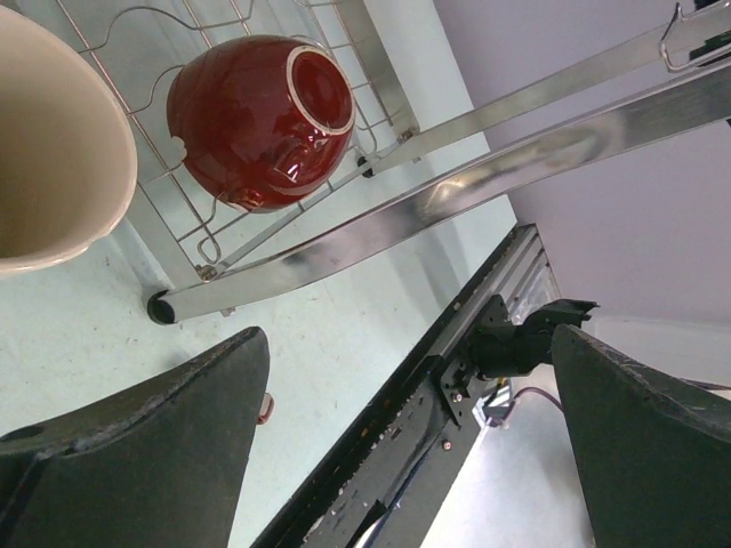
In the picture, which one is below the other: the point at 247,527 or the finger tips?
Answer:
the point at 247,527
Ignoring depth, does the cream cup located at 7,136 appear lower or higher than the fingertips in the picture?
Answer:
higher
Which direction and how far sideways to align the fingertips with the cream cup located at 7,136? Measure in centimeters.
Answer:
18.0 cm to the left
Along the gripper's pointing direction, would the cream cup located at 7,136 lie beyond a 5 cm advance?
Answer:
yes
